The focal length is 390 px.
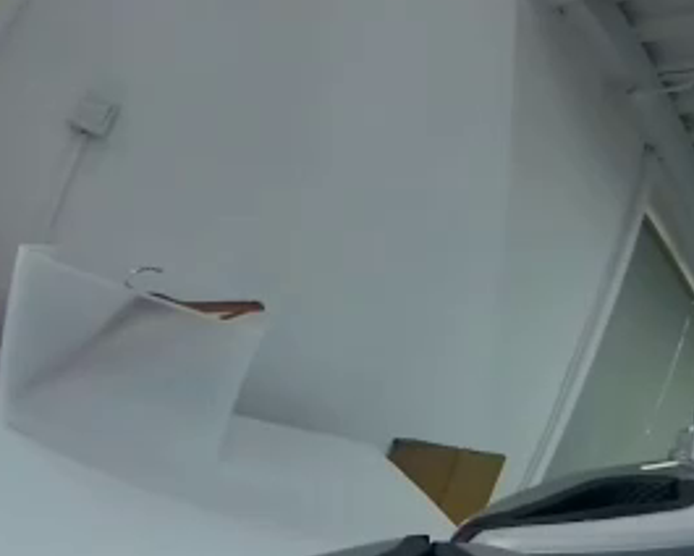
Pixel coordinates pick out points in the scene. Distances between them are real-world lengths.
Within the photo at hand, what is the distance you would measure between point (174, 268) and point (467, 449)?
1.178 meters

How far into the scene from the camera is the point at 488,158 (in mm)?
1272

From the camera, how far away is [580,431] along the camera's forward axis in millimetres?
2023

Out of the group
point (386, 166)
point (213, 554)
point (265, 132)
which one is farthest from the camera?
point (386, 166)

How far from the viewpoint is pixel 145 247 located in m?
0.908

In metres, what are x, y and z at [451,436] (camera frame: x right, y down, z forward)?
(0.381, 0.589, 1.354)

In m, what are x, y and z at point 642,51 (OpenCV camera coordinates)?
(1.249, -1.089, 1.394)

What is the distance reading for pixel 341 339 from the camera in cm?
113.0

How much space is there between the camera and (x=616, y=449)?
229.1cm

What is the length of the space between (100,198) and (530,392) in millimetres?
1631

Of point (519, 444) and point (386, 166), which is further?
point (519, 444)

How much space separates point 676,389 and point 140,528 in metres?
3.966

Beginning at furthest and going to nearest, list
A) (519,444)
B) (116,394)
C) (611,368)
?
(611,368)
(519,444)
(116,394)

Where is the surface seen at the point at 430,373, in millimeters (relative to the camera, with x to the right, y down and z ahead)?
(277, 319, 1277)

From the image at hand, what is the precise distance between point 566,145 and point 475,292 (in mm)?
742

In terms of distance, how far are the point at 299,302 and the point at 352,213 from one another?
28.1 centimetres

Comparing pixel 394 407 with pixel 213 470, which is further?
pixel 394 407

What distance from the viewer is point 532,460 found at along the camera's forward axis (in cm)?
159.9

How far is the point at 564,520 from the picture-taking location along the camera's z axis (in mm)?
94

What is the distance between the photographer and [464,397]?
53.46 inches

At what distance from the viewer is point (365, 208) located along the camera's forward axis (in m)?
1.118

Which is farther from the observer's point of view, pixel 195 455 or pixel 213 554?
pixel 195 455

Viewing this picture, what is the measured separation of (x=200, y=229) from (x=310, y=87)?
0.449 metres
